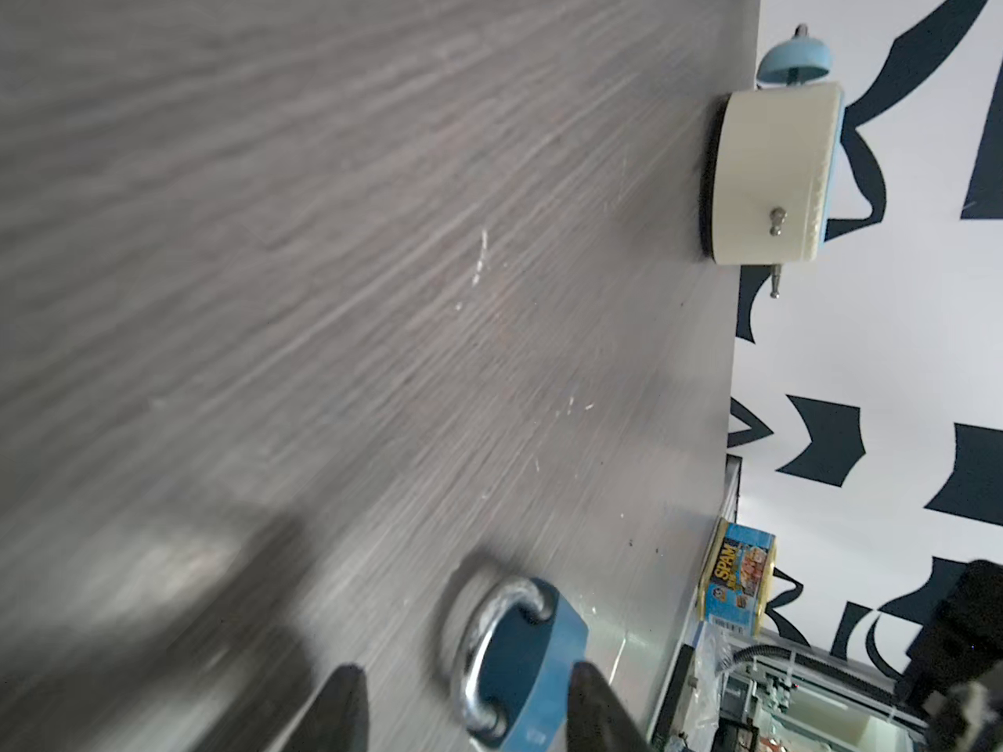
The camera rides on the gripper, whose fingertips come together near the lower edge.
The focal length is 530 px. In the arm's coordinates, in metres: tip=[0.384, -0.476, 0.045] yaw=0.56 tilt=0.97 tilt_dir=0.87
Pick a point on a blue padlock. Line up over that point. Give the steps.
Blue padlock: at (522, 644)
Spot straight below the gripper: (360, 647)
Error right in the picture ≈ 0.054 m
Error up in the picture ≈ -0.028 m
Picture right, in the arm's axes = (cos(yaw), sin(yaw)) = (cos(0.56), sin(0.56)) = (0.847, 0.531)
Picture up, in the arm's axes = (-sin(yaw), cos(yaw)) = (-0.531, 0.847)
Move = error right × picture right + error up × picture up = 0.054 × (0.847, 0.531) + (-0.028) × (-0.531, 0.847) = (0.061, 0.005) m
Goal = tip + move = (0.384, -0.476) + (0.061, 0.005) = (0.445, -0.471) m
Distance to move = √(0.061² + 0.005²) = 0.061 m
Lined up before the move (within 0.02 m)? 0.061 ≥ 0.02, so no
